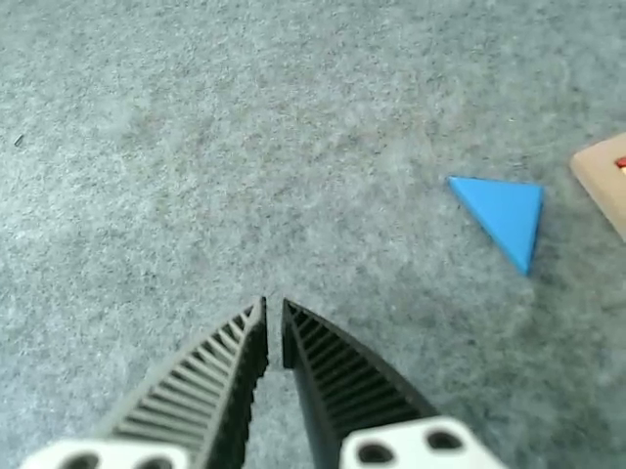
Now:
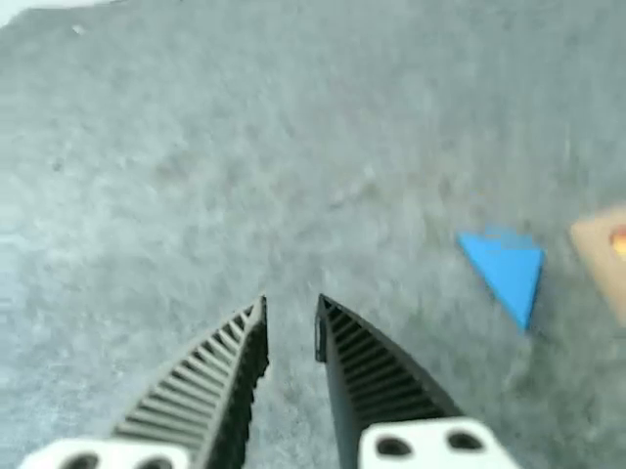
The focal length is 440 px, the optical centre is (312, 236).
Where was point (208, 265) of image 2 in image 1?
[183, 232]
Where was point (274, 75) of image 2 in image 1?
[240, 22]
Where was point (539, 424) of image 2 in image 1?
[546, 372]
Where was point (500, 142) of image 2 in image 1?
[489, 72]
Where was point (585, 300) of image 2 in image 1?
[590, 236]
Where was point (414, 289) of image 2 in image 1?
[404, 240]
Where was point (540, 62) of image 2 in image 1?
out of view
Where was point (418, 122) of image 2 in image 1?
[399, 59]
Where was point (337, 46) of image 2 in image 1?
out of view
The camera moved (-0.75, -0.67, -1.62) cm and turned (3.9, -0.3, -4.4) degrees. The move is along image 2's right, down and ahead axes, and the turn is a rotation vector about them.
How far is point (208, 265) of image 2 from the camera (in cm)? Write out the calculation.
Same point in image 1: (183, 232)
Lens distortion: small
With the camera's turn undone = (183, 232) rotated by (-3.9, 0.3, 4.4) degrees = (185, 252)
Parallax in x = 185 - 208 = -23 px
Pixels from centre = 185 - 312 = -127 px
Depth = (focal length · move right - pixels from centre · move ahead) / parallax = (440 · (-0.75) - (-127) · (-1.62)) / (-23) = (-330 - 205.74) / (-23) = -535.74 / (-23) = 23.3 cm
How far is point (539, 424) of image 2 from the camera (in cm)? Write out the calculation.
Same point in image 1: (546, 372)
Lens distortion: small
With the camera's turn undone = (546, 372) rotated by (-3.9, 0.3, 4.4) degrees = (542, 424)
Parallax in x = 542 - 539 = 3 px, too small to triangulate
Depth ≈ 15.8 cm
